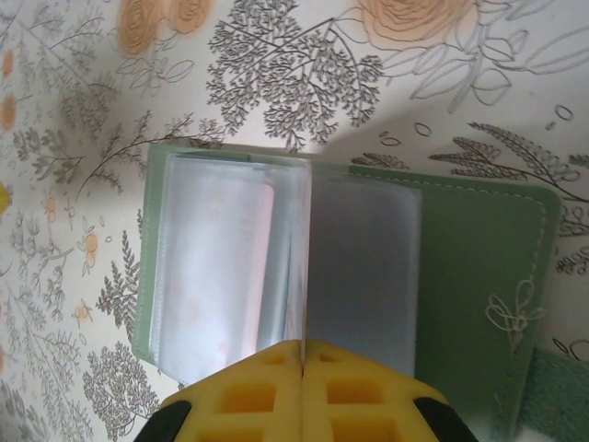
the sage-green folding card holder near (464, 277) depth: 0.10m.
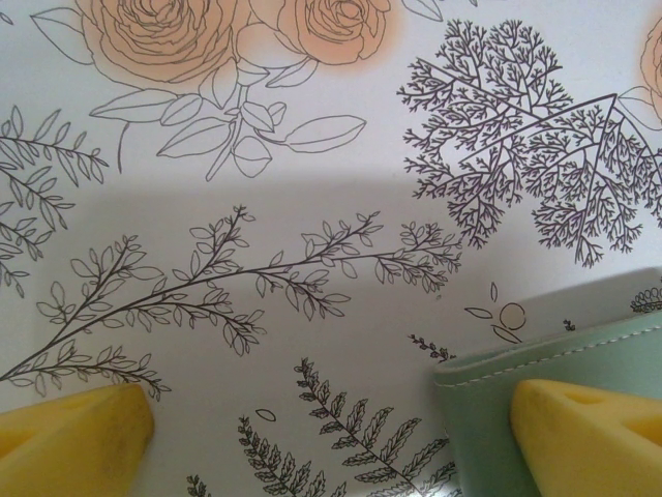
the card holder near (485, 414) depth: 0.09m.
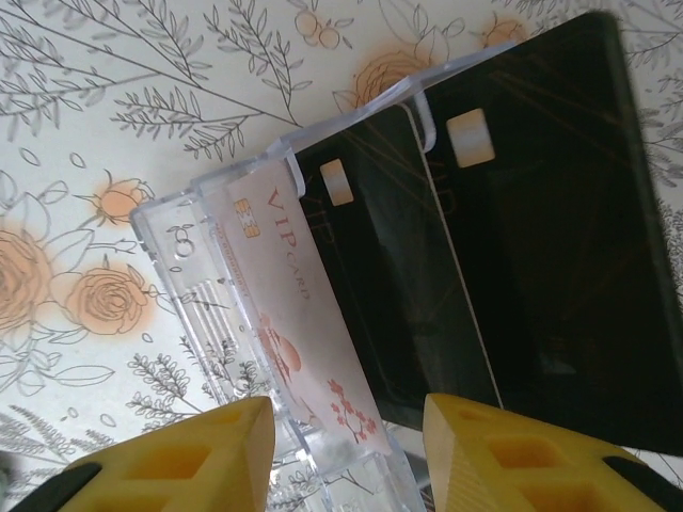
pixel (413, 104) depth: 0.08m.
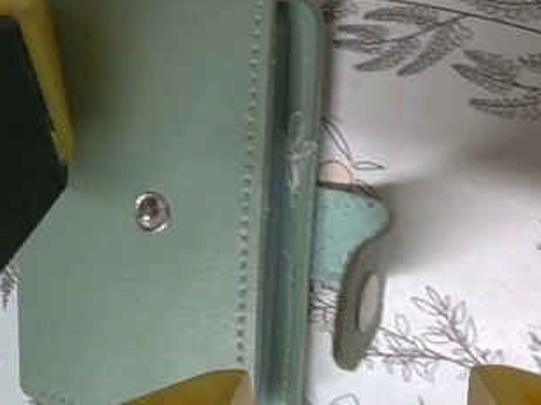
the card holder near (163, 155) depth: 0.15m.
